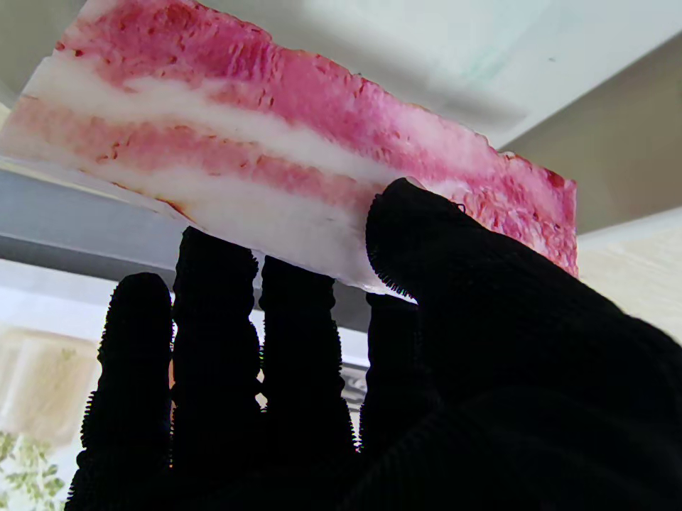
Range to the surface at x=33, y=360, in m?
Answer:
approx. 0.299 metres
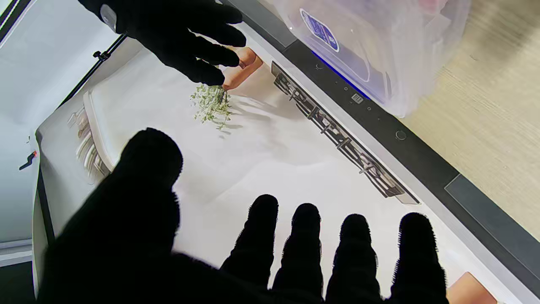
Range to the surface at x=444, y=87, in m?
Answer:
approx. 0.224 metres
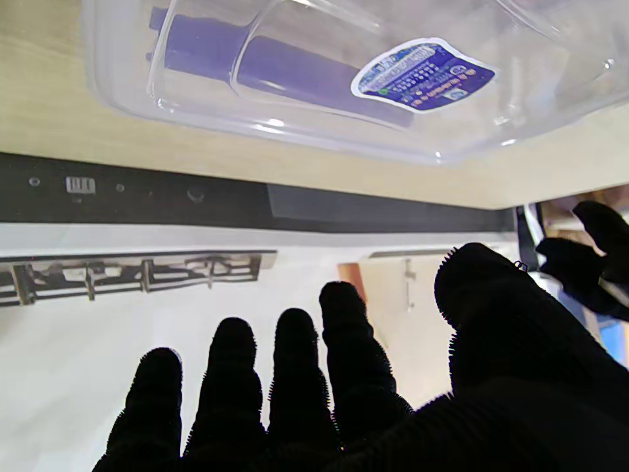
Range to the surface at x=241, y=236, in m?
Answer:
approx. 0.489 metres
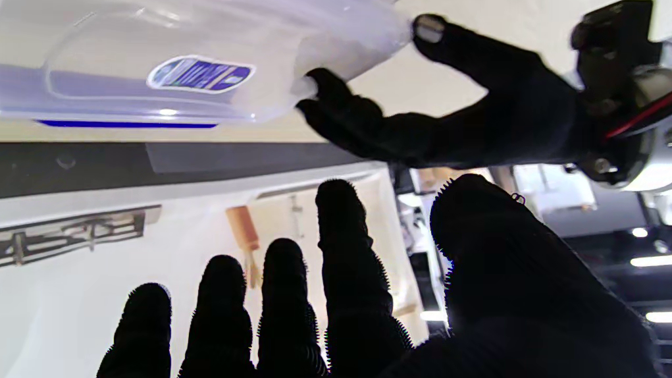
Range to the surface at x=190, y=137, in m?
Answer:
approx. 0.577 metres
